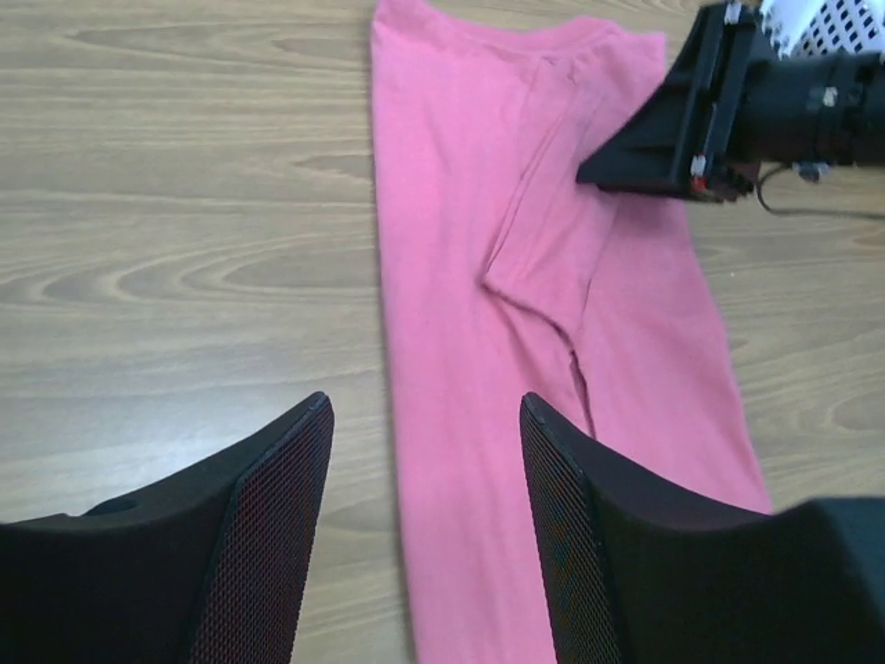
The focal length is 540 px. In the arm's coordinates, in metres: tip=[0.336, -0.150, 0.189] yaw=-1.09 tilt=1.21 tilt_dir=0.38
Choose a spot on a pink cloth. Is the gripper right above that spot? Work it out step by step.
Pink cloth: pixel (557, 289)
Going straight down, the gripper lands at: (358, 466)
Gap right in the image: about 0.124 m
Gap up in the image: about 0.116 m
Image right, in the arm's axes = (cos(yaw), sin(yaw)) = (cos(-1.09), sin(-1.09)) = (0.462, -0.887)
Image up, in the arm's axes = (-sin(yaw), cos(yaw)) = (0.887, 0.462)
Move = gap right * image right + gap up * image up = 0.124 * (0.462, -0.887) + 0.116 * (0.887, 0.462) = (0.160, -0.056) m
New position = tip + move = (0.336, -0.150) + (0.160, -0.056) = (0.496, -0.206) m
Length of the move = sqrt(0.160^2 + (-0.056)^2) = 0.170 m
Lined up (within 0.02 m)? 0.170 >= 0.02, so no
